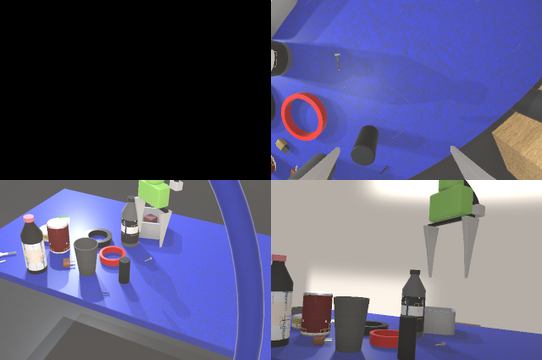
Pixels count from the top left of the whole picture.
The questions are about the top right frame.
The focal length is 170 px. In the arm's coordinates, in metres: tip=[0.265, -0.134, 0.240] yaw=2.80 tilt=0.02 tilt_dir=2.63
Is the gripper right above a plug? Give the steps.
Plug: at (282, 145)
Going straight down, the gripper lands at: (392, 105)
Gap right in the picture ~ -0.238 m
Gap up in the picture ~ -0.092 m
Picture right, in the arm's axes = (cos(yaw), sin(yaw)) = (cos(2.80), sin(2.80)) = (-0.942, 0.335)
Picture up, in the arm's axes = (-sin(yaw), cos(yaw)) = (-0.335, -0.942)
Move = gap right * picture right + gap up * picture up = -0.238 * (-0.942, 0.335) + (-0.092) * (-0.335, -0.942) = (0.255, 0.007) m
Goal = tip + move = (0.265, -0.134) + (0.255, 0.007) = (0.520, -0.127) m
Length of the move = sqrt(0.255**2 + 0.007**2) = 0.255 m
Lined up (within 0.02 m)? 0.255 >= 0.02, so no
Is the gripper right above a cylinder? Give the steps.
Cylinder: at (365, 146)
Going straight down, the gripper lands at: (392, 105)
Gap right in the picture ~ -0.040 m
Gap up in the picture ~ -0.039 m
Picture right, in the arm's axes = (cos(yaw), sin(yaw)) = (cos(2.80), sin(2.80)) = (-0.942, 0.335)
Picture up, in the arm's axes = (-sin(yaw), cos(yaw)) = (-0.335, -0.942)
Move = gap right * picture right + gap up * picture up = -0.040 * (-0.942, 0.335) + (-0.039) * (-0.335, -0.942) = (0.051, 0.023) m
Goal = tip + move = (0.265, -0.134) + (0.051, 0.023) = (0.316, -0.111) m
Length of the move = sqrt(0.051**2 + 0.023**2) = 0.056 m
Lined up (within 0.02 m)? 0.056 >= 0.02, so no
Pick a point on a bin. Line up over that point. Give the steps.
Bin: at (271, 11)
Going straight down, the gripper lands at: (392, 105)
Gap right in the picture ~ -0.216 m
Gap up in the picture ~ 0.176 m
Picture right, in the arm's axes = (cos(yaw), sin(yaw)) = (cos(2.80), sin(2.80)) = (-0.942, 0.335)
Picture up, in the arm's axes = (-sin(yaw), cos(yaw)) = (-0.335, -0.942)
Move = gap right * picture right + gap up * picture up = -0.216 * (-0.942, 0.335) + 0.176 * (-0.335, -0.942) = (0.145, -0.238) m
Goal = tip + move = (0.265, -0.134) + (0.145, -0.238) = (0.410, -0.372) m
Length of the move = sqrt(0.145**2 + (-0.238)**2) = 0.279 m
Lined up before moving (within 0.02 m)? 0.279 >= 0.02, so no
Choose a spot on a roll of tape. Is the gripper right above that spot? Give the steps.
Roll of tape: at (292, 125)
Going straight down, the gripper lands at: (392, 105)
Gap right in the picture ~ -0.204 m
Gap up in the picture ~ -0.044 m
Picture right, in the arm's axes = (cos(yaw), sin(yaw)) = (cos(2.80), sin(2.80)) = (-0.942, 0.335)
Picture up, in the arm's axes = (-sin(yaw), cos(yaw)) = (-0.335, -0.942)
Move = gap right * picture right + gap up * picture up = -0.204 * (-0.942, 0.335) + (-0.044) * (-0.335, -0.942) = (0.207, -0.027) m
Goal = tip + move = (0.265, -0.134) + (0.207, -0.027) = (0.472, -0.161) m
Length of the move = sqrt(0.207**2 + (-0.027)**2) = 0.209 m
Lined up (within 0.02 m)? 0.209 >= 0.02, so no
